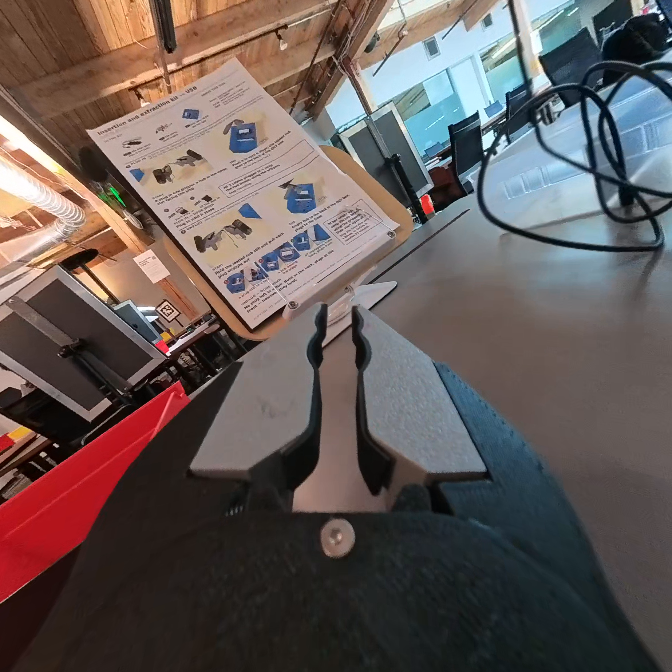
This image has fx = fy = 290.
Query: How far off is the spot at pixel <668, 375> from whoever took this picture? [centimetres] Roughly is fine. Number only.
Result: 15
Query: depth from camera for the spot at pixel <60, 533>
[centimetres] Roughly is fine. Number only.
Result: 29
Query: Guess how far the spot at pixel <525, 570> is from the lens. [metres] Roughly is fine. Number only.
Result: 0.05
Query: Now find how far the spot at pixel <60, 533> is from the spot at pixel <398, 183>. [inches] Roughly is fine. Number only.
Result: 43
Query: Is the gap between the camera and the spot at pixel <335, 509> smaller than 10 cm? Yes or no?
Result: No.
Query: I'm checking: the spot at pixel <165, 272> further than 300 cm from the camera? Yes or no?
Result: Yes.
